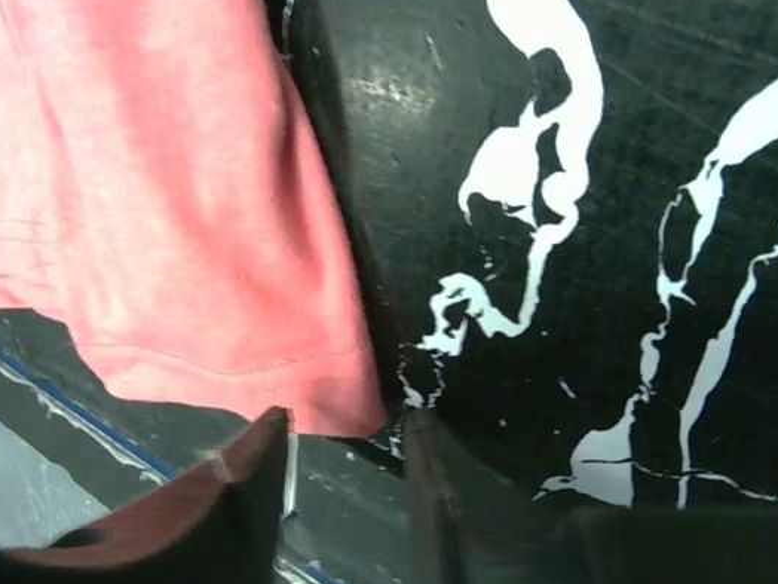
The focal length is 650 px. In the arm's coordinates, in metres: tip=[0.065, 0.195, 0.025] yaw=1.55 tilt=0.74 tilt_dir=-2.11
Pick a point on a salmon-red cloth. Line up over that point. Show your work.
Salmon-red cloth: pixel (86, 107)
Going straight down, the gripper lands at: (362, 407)
Error right in the picture ~ -0.066 m
Error up in the picture ~ 0.064 m
Picture right, in the arm's axes = (cos(yaw), sin(yaw)) = (cos(1.55), sin(1.55)) = (0.021, 1.000)
Picture up, in the arm's axes = (-sin(yaw), cos(yaw)) = (-1.000, 0.021)
Move = error right * picture right + error up * picture up = -0.066 * (0.021, 1.000) + 0.064 * (-1.000, 0.021) = (-0.065, -0.065) m
Goal = tip + move = (0.065, 0.195) + (-0.065, -0.065) = (0.000, 0.130) m
Length of the move = sqrt((-0.065)**2 + (-0.065)**2) = 0.092 m
Lined up before moving (within 0.02 m)? 0.092 >= 0.02, so no
